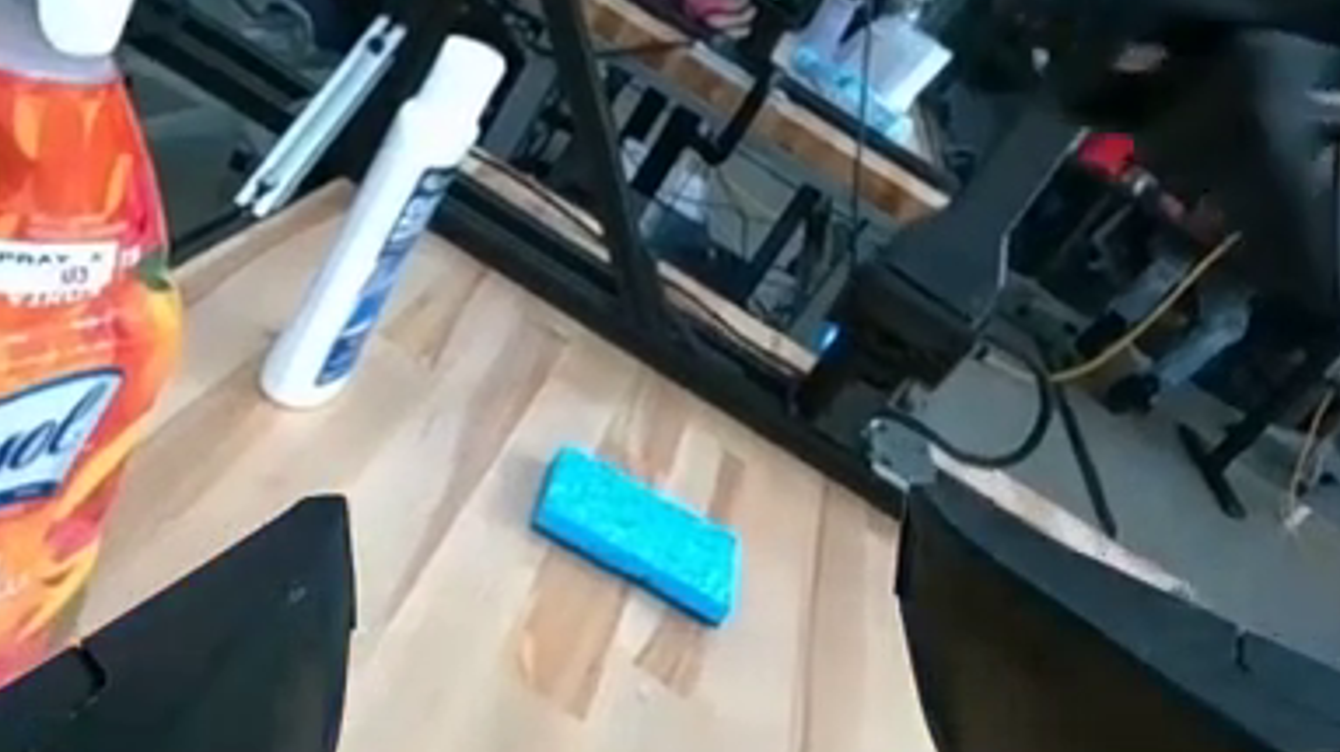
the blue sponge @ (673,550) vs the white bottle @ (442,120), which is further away blue sponge
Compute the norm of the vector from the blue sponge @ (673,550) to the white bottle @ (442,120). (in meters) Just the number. 0.233
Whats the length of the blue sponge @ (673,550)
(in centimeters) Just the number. 10.2
